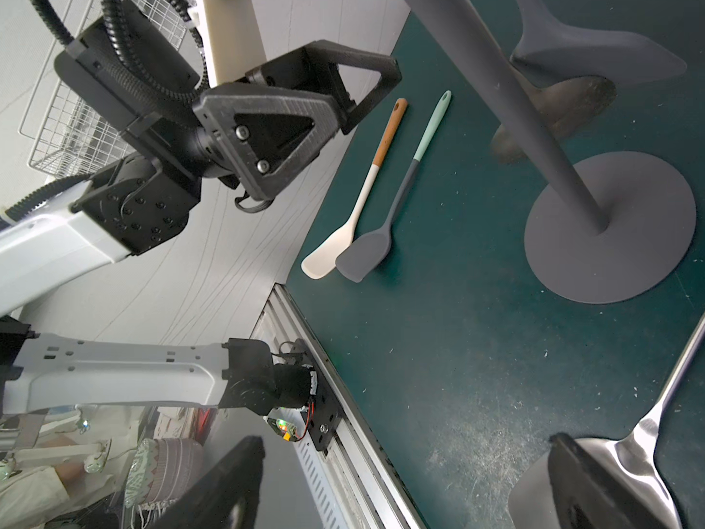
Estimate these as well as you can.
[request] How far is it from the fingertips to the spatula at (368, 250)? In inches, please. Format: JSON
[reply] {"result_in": 17.5}
